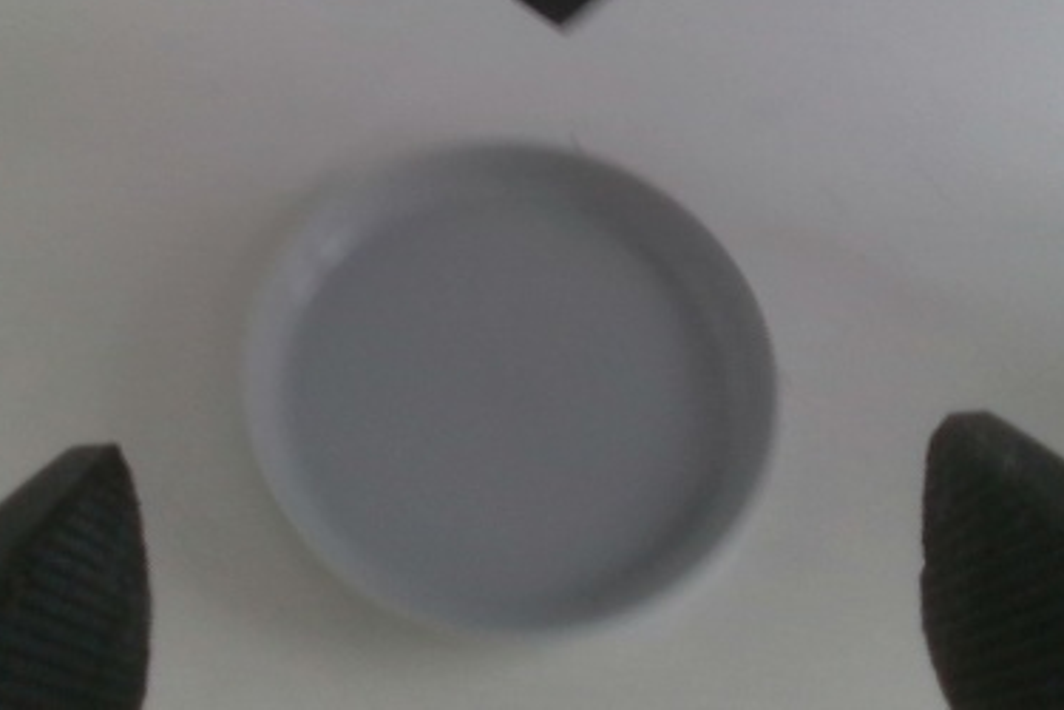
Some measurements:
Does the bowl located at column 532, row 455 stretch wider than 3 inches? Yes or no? yes
